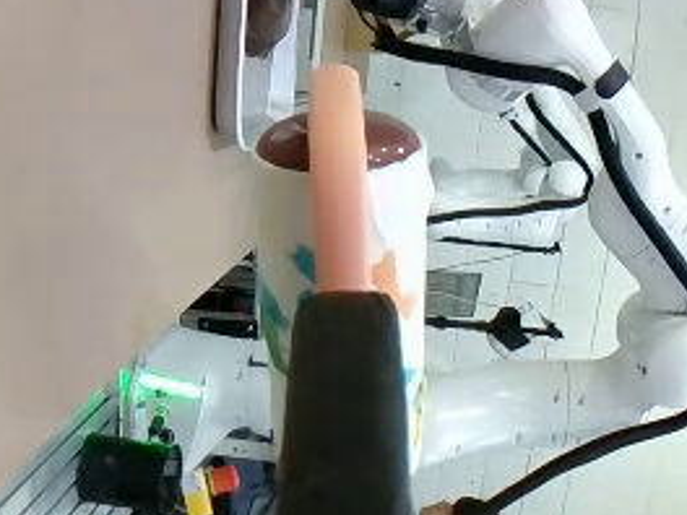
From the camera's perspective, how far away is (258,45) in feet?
3.212

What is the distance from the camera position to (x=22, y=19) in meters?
0.450

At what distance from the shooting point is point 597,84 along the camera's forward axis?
0.886 meters

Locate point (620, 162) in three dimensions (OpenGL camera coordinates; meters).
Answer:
(0.264, 0.096, -0.875)

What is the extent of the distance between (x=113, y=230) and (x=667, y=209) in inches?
21.19

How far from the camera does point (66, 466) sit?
0.937 metres

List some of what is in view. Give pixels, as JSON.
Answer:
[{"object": "cup", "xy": [404, 219]}]

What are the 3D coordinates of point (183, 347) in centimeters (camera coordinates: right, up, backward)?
(-19.7, -10.8, -113.9)

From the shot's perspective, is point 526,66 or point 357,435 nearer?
point 357,435

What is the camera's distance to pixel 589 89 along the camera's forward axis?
89.0 cm

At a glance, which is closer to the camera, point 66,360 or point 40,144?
point 40,144

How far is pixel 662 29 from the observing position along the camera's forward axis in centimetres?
384.8

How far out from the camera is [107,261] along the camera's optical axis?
0.619 metres

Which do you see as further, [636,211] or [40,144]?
[636,211]

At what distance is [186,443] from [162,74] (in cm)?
57.8

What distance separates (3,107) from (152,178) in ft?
0.830

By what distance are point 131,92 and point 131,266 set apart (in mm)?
128

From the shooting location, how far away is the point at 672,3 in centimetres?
382.4
